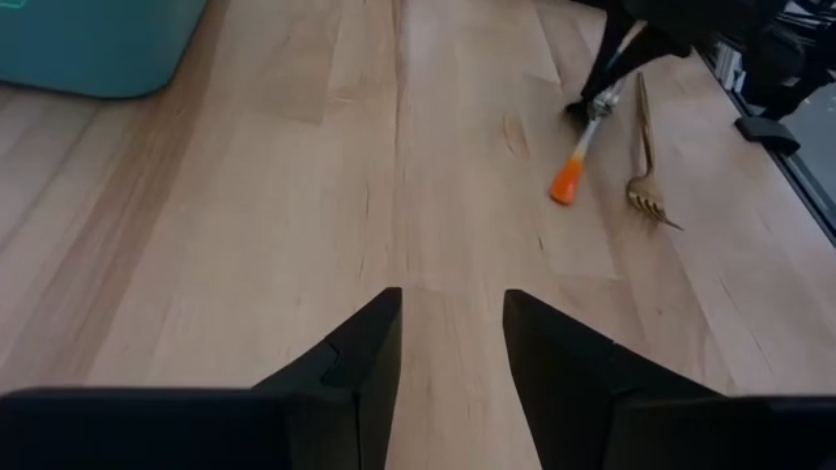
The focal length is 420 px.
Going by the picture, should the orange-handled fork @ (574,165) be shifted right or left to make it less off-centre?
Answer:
left
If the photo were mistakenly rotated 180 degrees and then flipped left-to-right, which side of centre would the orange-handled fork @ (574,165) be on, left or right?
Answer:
right
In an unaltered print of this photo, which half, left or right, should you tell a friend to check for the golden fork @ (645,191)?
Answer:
right
